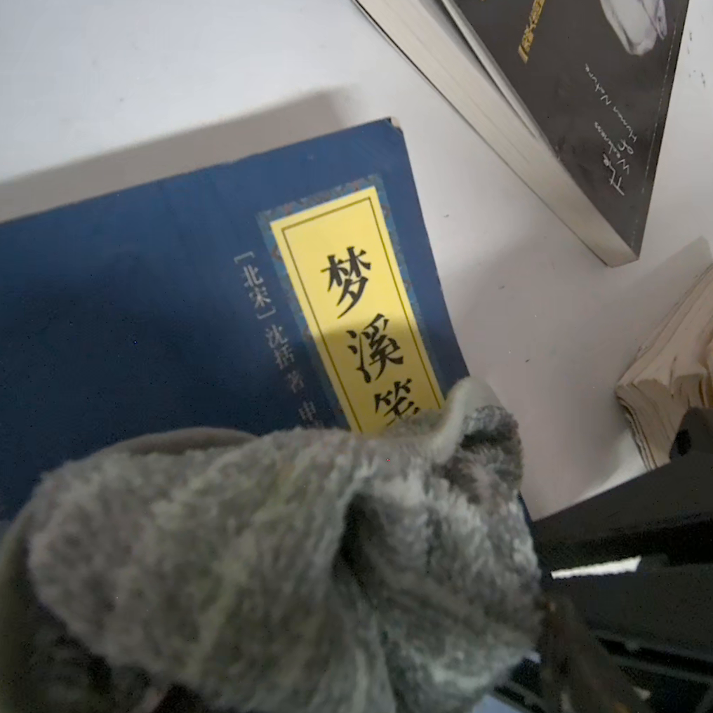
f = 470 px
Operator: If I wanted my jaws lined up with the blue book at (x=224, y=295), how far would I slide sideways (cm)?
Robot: left by 3.8 cm
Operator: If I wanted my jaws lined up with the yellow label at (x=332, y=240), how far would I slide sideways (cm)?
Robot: left by 1.5 cm
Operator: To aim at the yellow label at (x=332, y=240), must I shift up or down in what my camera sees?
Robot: up
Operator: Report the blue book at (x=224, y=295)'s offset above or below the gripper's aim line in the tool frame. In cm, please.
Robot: up by 5.1 cm
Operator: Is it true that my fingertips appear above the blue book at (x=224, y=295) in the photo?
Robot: no
